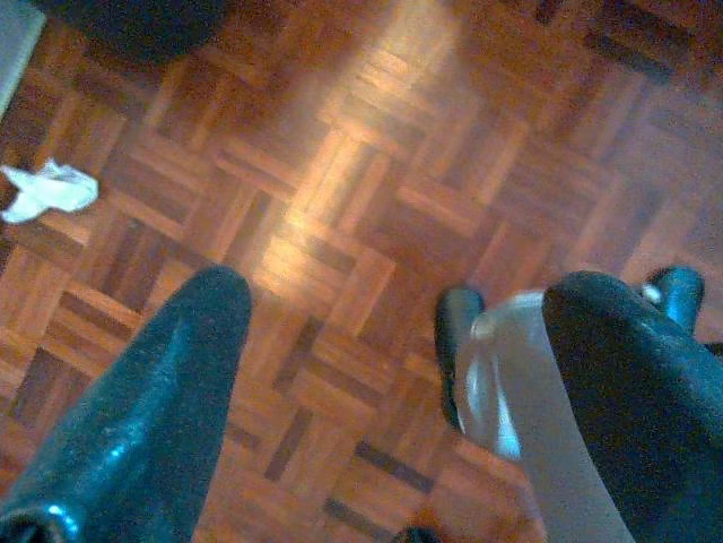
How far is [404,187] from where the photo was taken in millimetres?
647

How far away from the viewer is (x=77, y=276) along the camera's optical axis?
2.374 feet

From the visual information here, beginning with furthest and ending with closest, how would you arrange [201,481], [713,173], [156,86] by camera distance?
1. [156,86]
2. [713,173]
3. [201,481]

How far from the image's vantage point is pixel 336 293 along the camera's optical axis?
0.67m

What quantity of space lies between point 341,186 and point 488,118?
0.736 feet

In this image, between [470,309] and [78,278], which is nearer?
[470,309]

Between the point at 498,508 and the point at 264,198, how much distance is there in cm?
58.2

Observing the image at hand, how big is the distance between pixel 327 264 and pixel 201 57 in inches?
13.87

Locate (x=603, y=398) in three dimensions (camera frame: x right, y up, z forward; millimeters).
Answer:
(43, -23, 80)

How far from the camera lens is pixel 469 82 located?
62.1cm

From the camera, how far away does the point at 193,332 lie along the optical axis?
7.1 centimetres

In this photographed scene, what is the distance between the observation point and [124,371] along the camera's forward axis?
6.1 cm

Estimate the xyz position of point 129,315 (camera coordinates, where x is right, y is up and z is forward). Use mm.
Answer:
(-371, -69, 717)

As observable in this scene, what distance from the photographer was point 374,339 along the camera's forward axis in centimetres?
67.4

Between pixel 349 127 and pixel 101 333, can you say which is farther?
pixel 101 333

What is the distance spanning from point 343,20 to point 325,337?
0.45 m

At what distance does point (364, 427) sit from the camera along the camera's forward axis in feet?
2.27

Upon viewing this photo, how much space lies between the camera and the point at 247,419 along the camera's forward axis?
0.71 m

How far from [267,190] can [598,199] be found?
18.39 inches

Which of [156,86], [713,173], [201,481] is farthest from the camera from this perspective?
[156,86]

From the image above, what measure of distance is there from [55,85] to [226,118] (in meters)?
0.28

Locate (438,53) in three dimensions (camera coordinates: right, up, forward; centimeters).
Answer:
(10.4, 29.9, 62.3)

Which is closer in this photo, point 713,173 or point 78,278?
point 713,173
